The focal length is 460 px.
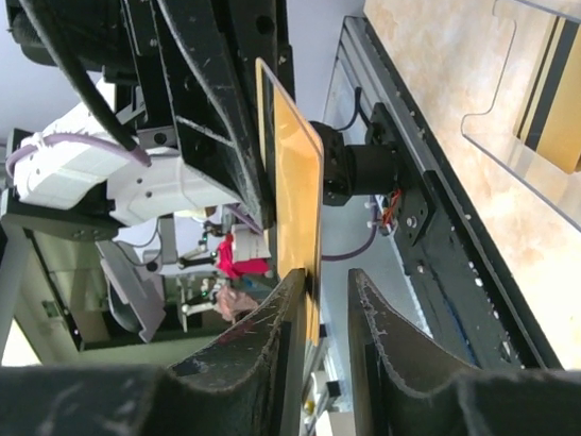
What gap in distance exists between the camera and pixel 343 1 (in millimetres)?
716

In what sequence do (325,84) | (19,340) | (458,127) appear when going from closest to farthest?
(458,127) < (325,84) < (19,340)

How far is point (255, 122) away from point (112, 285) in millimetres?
667

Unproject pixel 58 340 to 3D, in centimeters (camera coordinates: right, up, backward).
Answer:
(-233.4, -124.6, -492.9)

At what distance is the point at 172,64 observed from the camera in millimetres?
205

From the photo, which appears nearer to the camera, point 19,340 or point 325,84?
point 325,84

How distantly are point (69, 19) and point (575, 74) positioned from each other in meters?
0.287

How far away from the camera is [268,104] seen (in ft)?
0.484

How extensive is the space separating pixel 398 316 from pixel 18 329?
519.6cm

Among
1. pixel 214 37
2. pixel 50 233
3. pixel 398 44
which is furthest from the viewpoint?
pixel 398 44

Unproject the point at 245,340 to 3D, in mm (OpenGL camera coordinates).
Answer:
(-8, -23, -88)

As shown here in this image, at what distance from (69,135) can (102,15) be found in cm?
17.5

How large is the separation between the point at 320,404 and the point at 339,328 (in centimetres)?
17.4

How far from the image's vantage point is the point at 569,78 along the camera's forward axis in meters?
0.260

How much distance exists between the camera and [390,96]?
22.73 inches

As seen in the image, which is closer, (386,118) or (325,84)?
(386,118)

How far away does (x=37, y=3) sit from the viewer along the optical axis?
184 mm

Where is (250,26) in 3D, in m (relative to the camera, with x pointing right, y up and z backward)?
(-0.016, 0.078, -0.187)

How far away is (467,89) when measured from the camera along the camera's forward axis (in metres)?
0.412

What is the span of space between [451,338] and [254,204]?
353 millimetres

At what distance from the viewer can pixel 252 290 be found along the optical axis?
361.4cm

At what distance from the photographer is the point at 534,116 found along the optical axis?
29.2 centimetres

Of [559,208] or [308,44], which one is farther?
[308,44]
